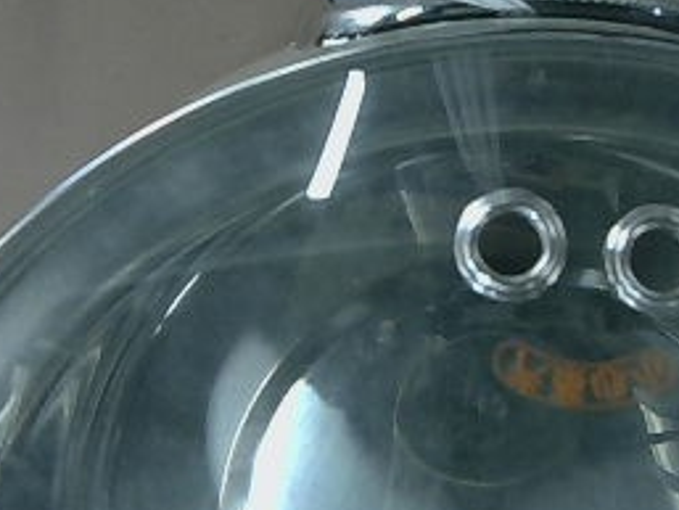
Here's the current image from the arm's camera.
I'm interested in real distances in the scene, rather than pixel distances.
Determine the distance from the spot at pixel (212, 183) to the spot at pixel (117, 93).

5.4 inches

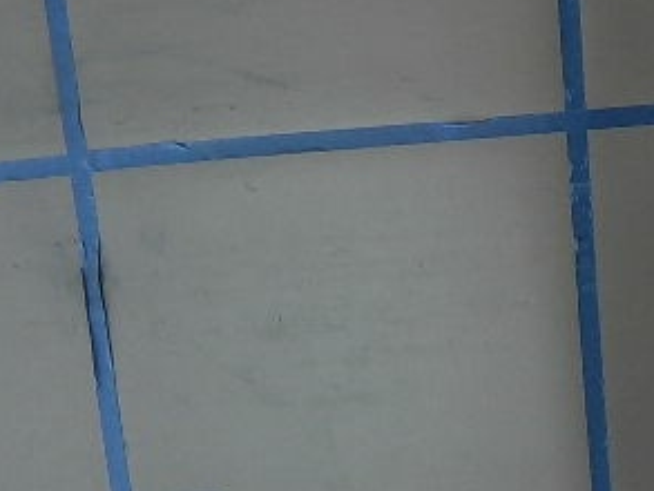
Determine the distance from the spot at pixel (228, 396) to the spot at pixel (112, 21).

7.5 inches

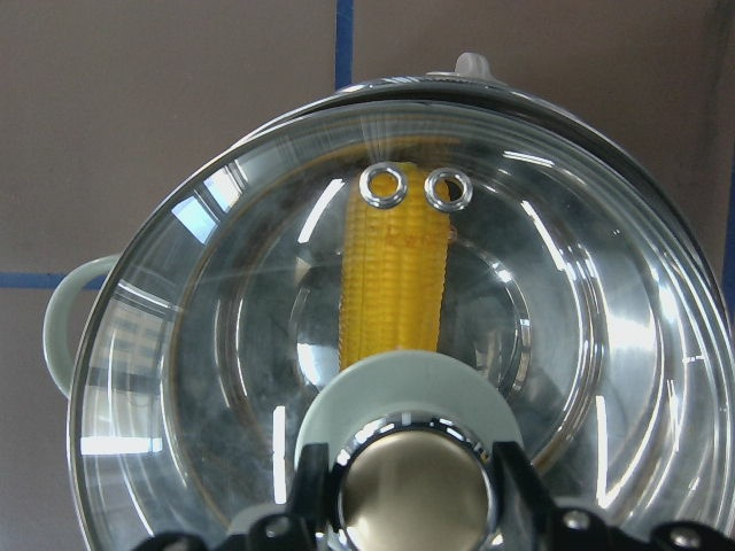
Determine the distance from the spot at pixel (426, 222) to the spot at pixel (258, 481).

5.6 inches

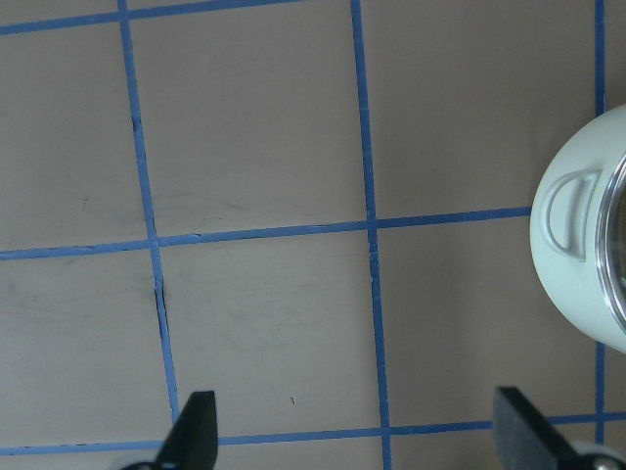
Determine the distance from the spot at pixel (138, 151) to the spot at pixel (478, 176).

14.2 inches

